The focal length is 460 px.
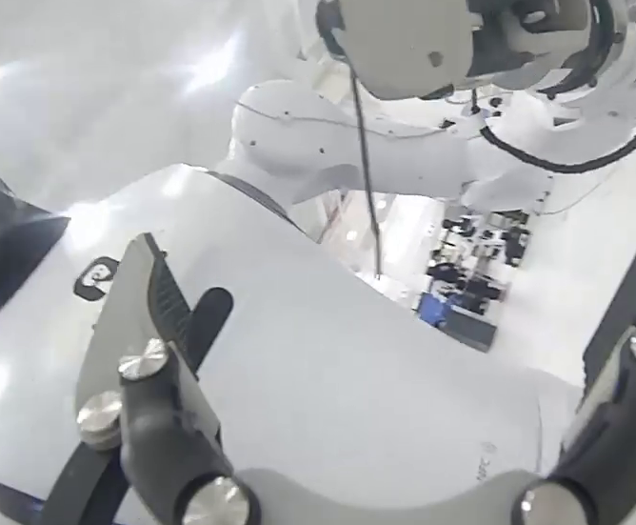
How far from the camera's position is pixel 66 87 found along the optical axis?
369.7 cm

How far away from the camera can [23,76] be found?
3451 millimetres

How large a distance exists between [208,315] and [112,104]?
14.158 feet

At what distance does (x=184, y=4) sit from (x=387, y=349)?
4516 millimetres

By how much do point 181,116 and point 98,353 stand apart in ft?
16.02

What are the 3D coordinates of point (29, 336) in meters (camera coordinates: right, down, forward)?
(-0.206, 0.053, 0.350)

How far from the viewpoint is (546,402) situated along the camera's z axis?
15.10 inches

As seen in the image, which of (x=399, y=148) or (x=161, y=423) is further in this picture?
(x=399, y=148)

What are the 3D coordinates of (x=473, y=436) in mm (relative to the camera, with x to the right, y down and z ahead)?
(123, 135, 356)

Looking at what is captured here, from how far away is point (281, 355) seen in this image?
0.35m

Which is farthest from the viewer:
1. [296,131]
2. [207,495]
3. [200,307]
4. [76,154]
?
[76,154]

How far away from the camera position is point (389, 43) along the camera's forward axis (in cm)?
13.9

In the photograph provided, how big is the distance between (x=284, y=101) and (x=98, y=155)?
4.25 m

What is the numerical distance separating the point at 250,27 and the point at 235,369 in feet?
16.33

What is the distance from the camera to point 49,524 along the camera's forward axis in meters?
0.08

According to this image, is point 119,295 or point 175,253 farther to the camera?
point 175,253

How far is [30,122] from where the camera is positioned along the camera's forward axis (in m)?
3.66

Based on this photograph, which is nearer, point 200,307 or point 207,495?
point 207,495

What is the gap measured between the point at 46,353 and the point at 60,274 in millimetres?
57

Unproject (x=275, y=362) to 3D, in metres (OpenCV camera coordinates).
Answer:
(-0.028, 0.072, 0.347)

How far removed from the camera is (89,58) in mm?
3713

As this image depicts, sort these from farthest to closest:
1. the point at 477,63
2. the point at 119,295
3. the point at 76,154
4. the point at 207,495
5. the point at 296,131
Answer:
the point at 76,154
the point at 296,131
the point at 477,63
the point at 119,295
the point at 207,495

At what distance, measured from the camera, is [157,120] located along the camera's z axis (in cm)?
441.7
